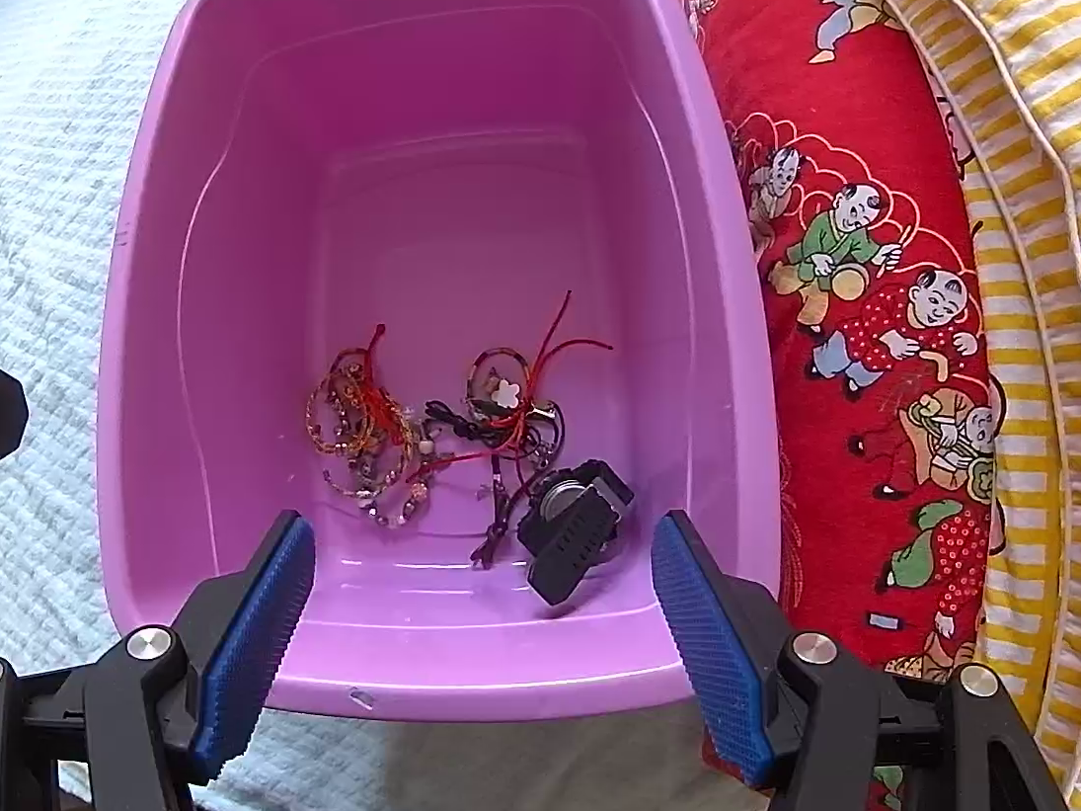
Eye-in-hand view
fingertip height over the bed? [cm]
23.5 cm.
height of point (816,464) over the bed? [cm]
15.3 cm.
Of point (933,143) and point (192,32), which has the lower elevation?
Point (192,32).
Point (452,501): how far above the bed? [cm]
0.0 cm.
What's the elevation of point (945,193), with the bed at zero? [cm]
20.4 cm.
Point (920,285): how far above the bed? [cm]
19.3 cm.
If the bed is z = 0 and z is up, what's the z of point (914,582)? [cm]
18.4 cm.
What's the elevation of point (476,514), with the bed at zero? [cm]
0.0 cm.
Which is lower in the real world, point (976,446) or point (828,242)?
Point (828,242).
